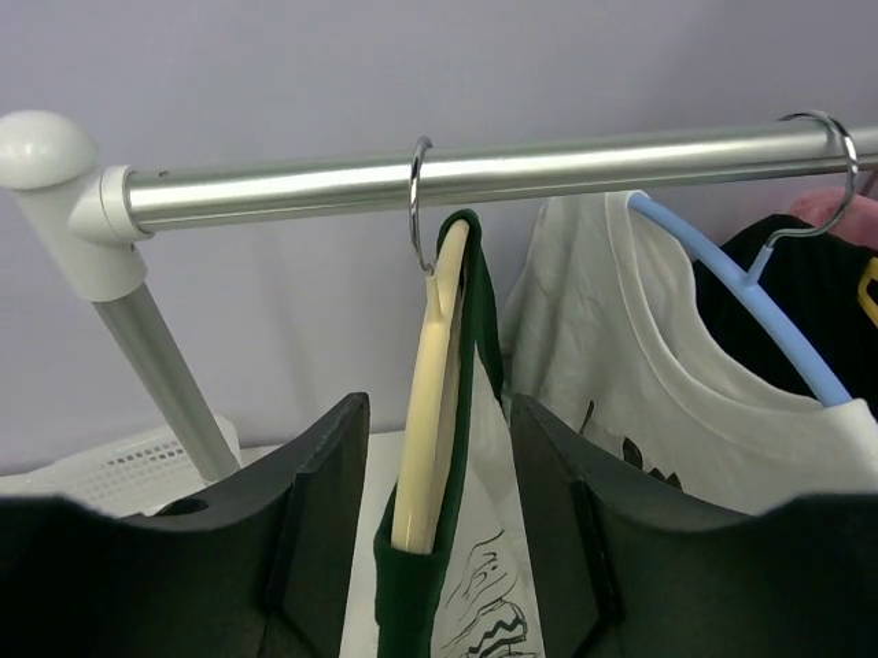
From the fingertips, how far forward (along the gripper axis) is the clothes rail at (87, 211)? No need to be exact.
6 cm
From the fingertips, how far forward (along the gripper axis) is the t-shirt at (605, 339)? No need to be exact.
17 cm
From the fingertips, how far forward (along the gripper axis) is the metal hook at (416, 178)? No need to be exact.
7 cm
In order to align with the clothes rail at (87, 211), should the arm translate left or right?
Left
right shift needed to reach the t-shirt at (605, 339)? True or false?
True
